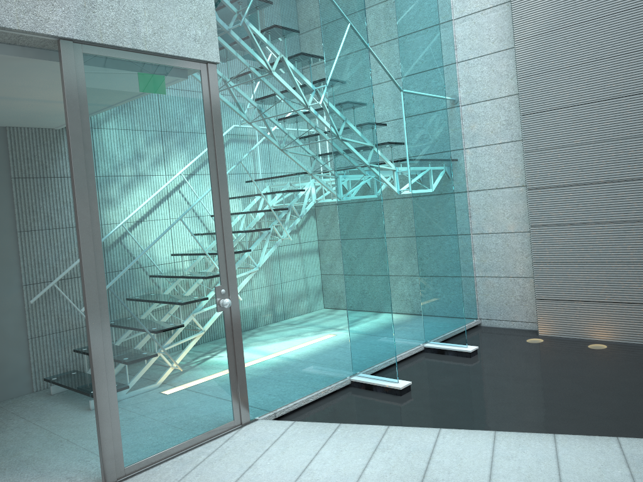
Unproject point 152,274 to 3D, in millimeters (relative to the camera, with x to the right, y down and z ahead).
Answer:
(-843, 264, 2783)

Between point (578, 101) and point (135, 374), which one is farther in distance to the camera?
point (578, 101)

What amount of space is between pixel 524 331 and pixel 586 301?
649 millimetres

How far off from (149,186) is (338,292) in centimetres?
155

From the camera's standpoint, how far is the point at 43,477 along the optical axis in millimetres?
2701

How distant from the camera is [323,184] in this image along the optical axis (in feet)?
12.3

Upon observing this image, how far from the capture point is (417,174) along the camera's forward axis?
177 inches

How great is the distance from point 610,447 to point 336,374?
1.74 metres

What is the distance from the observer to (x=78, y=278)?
14.7ft

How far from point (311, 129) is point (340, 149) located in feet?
0.80

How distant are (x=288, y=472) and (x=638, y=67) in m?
3.68

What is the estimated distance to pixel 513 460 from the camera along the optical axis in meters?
2.44

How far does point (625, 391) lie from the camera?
3.28m

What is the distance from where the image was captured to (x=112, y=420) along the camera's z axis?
259 centimetres

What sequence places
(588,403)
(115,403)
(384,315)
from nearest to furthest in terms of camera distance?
(115,403)
(588,403)
(384,315)

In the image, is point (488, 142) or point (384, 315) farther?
point (488, 142)

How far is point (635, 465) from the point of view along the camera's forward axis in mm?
2300

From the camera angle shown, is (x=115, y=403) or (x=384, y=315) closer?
(x=115, y=403)

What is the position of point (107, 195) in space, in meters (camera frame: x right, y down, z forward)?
(-1.01, -0.12, 2.63)

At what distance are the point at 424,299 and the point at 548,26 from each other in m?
2.40

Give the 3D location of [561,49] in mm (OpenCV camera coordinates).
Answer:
(1902, -1365, 4418)

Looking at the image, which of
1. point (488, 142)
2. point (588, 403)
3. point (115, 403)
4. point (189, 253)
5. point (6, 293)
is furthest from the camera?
point (488, 142)

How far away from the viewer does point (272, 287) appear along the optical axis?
337 cm
